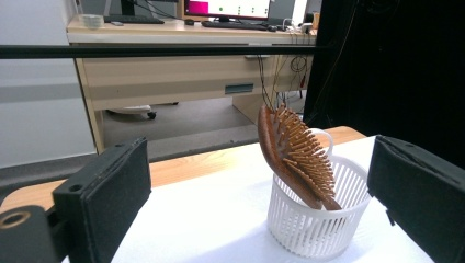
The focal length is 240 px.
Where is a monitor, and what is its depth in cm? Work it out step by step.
Location: (241, 13)
Edges: (184, 10), (268, 10)
Apparent span = 268 - 184 = 84 px
True span: about 60.2 cm
Distance = focal length * true span / apparent span = 240 * 60.2 / 84 = 172.0 cm
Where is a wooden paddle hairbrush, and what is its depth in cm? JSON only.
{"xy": [296, 157], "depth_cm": 21.7}
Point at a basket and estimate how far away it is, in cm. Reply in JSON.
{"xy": [314, 232], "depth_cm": 27.7}
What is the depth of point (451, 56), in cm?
106.0
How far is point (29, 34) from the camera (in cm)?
100.6
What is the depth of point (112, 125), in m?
1.771
